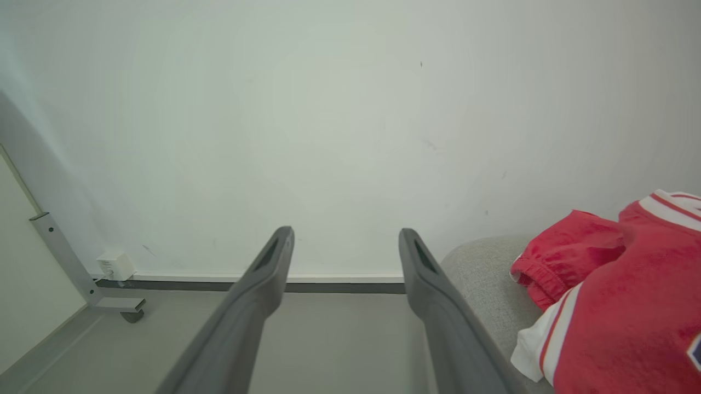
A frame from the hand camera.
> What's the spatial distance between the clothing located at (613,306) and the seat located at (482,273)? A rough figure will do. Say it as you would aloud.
Eighteen centimetres.
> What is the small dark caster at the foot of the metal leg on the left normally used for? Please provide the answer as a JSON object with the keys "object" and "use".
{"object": "caster", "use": "allowing furniture or equipment to be rolled across the floor"}
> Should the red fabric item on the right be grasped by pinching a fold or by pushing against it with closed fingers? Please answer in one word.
Pinching
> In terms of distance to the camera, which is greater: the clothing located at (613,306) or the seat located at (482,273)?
The seat.
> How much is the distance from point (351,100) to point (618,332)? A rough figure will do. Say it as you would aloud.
Fifty-four centimetres.
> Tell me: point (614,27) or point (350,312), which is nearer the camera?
Point (614,27).
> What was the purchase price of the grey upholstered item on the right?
The purchase price cannot be determined from the photo.
